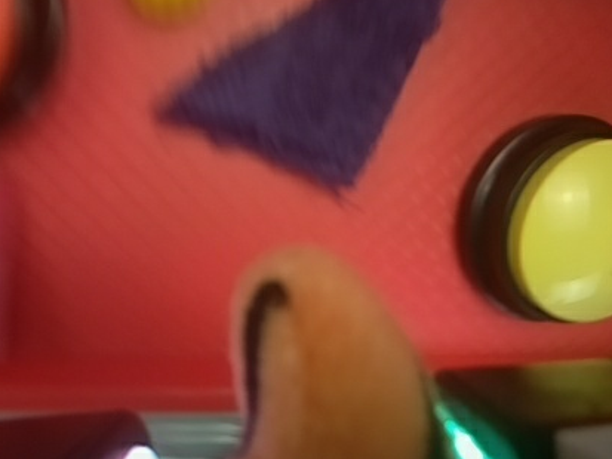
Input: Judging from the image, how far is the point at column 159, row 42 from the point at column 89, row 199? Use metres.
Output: It's about 0.063 metres.
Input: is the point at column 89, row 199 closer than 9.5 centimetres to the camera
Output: No
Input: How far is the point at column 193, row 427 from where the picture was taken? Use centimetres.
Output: Roughly 19.9 centimetres from the viewpoint.
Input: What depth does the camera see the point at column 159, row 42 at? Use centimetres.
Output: Estimated at 17.5 centimetres.
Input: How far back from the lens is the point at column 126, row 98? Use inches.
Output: Estimated at 7.0 inches.
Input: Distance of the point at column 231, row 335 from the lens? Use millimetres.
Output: It's about 202 millimetres away.
